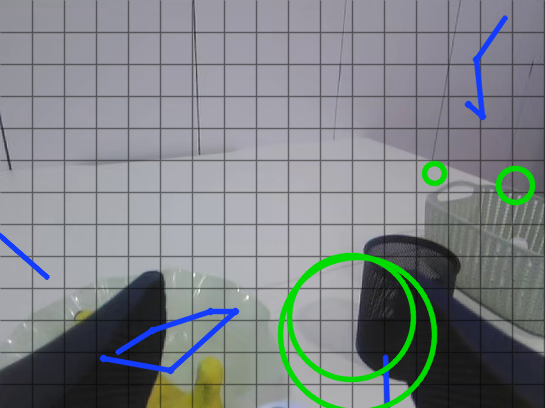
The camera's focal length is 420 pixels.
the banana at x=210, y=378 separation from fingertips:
0.167 m
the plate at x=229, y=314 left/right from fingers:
left 0.046 m
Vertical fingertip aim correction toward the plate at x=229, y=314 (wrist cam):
down
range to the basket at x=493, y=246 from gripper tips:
0.398 m
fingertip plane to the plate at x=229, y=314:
0.237 m
